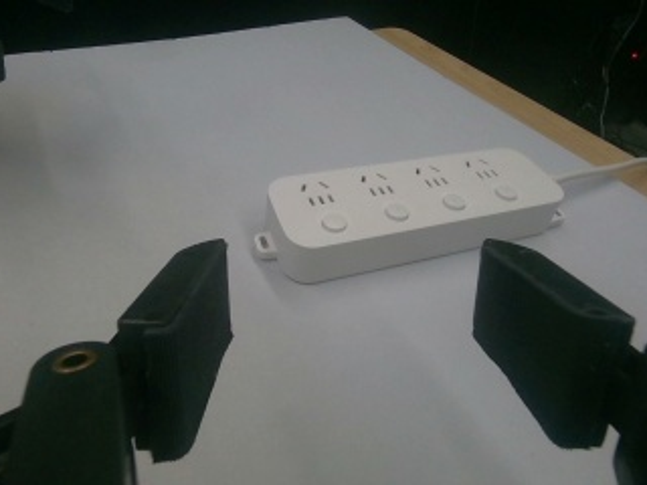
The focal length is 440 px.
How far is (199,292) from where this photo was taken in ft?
0.262

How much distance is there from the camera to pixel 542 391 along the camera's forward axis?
82mm

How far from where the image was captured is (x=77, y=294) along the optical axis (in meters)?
0.241

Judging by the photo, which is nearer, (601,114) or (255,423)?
(255,423)

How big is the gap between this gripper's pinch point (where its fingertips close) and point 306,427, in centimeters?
12.3

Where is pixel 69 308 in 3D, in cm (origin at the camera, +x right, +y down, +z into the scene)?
(-13.8, 3.6, 23.3)

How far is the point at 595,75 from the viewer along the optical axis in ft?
6.181

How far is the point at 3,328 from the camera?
8.65 inches

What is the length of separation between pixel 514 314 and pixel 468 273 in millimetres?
207

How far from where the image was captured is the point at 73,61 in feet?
1.434

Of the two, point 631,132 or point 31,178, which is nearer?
point 31,178

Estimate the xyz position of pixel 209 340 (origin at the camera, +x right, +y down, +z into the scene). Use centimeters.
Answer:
(-2.3, 1.9, 8.6)

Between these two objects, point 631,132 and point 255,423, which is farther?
point 631,132

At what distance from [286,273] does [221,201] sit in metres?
0.083

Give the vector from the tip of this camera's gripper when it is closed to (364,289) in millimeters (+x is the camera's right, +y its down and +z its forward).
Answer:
(20, 22, 156)

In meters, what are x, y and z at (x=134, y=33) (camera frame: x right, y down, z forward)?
(-0.243, -0.269, 0.552)

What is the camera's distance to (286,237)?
0.821ft

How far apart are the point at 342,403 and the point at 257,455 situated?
48mm

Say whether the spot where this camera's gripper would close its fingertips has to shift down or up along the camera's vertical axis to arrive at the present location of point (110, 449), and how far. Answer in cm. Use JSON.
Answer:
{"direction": "down", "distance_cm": 1.8}

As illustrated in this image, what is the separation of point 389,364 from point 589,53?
206.0 cm

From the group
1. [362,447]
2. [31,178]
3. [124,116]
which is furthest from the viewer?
[124,116]

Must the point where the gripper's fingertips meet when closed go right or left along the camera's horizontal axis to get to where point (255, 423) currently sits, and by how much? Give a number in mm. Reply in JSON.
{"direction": "left", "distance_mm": 36}

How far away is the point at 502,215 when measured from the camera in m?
0.290

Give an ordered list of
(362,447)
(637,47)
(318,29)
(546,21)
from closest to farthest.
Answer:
(362,447), (318,29), (546,21), (637,47)

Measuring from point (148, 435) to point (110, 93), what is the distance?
15.97 inches

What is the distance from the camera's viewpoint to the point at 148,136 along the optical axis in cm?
35.7

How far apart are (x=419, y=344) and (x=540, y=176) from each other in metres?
0.164
